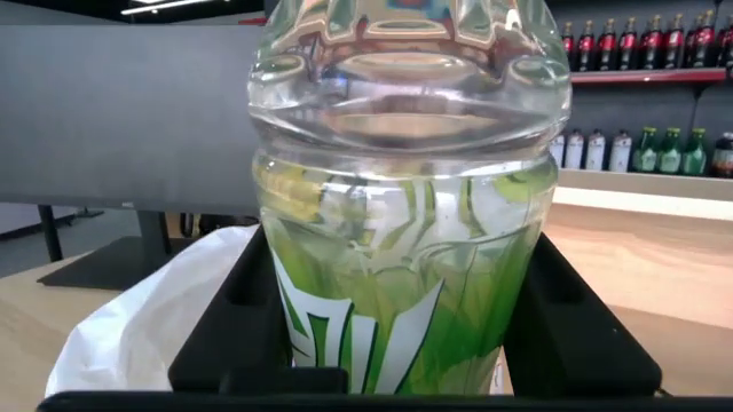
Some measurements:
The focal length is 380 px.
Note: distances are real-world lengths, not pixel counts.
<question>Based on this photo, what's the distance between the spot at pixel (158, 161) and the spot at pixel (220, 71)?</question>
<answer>around 15.9 centimetres</answer>
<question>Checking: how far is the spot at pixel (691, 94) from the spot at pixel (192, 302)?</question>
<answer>around 193.5 centimetres</answer>
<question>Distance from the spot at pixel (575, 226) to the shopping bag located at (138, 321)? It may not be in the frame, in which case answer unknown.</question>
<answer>around 47.9 centimetres</answer>
